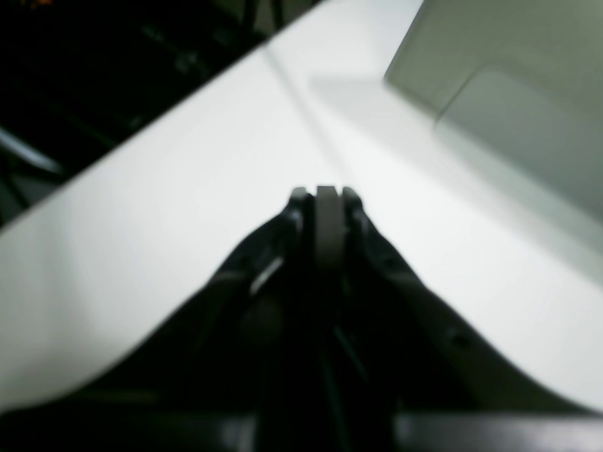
Query: What is the true 3D distance from point (536, 122) to point (358, 32)? Roughly is fine.
Result: 349 mm
Query: How much is the distance from point (412, 44) to point (90, 324)? Roughly is fine.
Result: 512 mm
Query: What's the depth of point (297, 122) in this frame? Roughly is fine.
Result: 436 mm
Query: Relative to the camera, is point (412, 44) farther off than point (90, 324)? (Y/N)
Result: Y
Query: Point (354, 170) is how far from the camera? Roughly is fine.
Result: 414 mm
Query: I'd like the distance from the camera to point (536, 122). Roughly is fine.
Result: 449 mm
